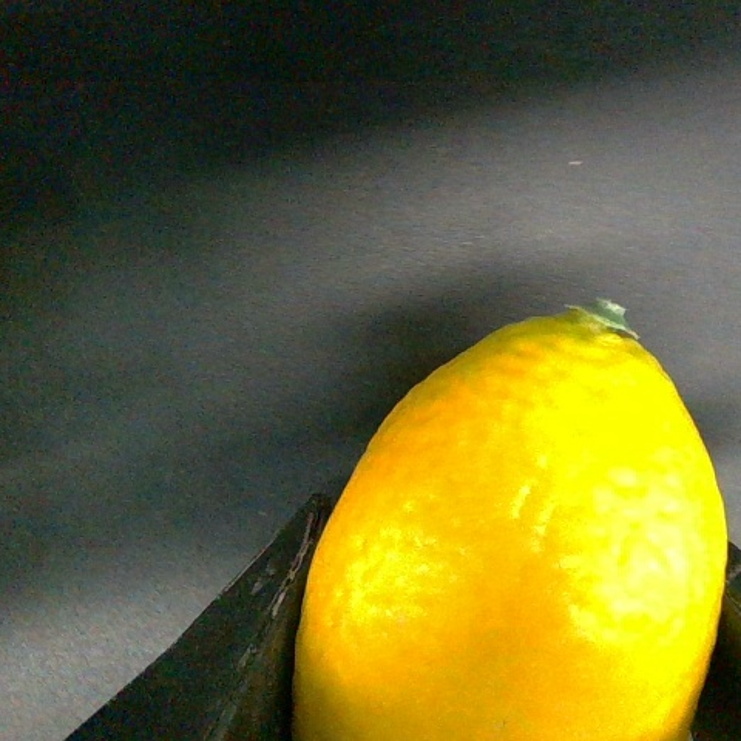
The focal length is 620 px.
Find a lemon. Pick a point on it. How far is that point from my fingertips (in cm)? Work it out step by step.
Where the fingertips would meet: at (480, 516), depth ≈ 10.0 cm
Lemon: at (516, 541), depth ≈ 6.3 cm
Ahead = object depth - fingertip depth = 6.3 - 10.0 = -3.7 cm
Right of the fingertips ≈ 0.1 cm
Down from the fingertips ≈ -0.6 cm
Distance = sqrt(ahead^2 + right^2 + down^2) = sqrt((-3.7)^2 + 0.1^2 + (-0.6)^2) = 3.7 cm
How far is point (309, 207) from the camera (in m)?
0.130
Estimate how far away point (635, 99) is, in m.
0.128
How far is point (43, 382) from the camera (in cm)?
13.6
